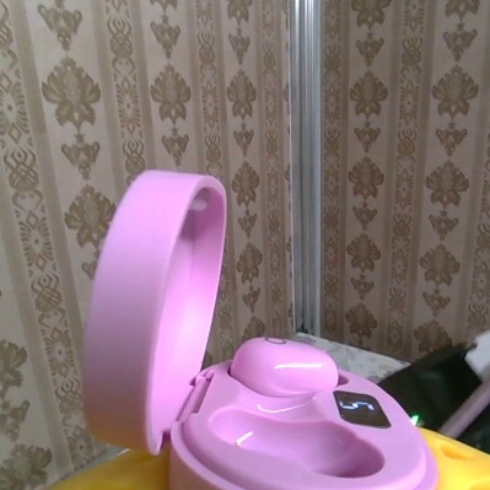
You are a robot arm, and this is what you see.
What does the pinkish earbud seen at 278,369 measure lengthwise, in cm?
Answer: ~2.0 centimetres.
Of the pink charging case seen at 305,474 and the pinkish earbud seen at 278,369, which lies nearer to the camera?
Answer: The pink charging case.
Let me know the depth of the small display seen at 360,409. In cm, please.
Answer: ~8.1 centimetres.
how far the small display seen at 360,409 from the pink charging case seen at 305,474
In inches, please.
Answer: ~1.0 inches.
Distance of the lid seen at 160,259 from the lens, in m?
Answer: ~0.052 metres.
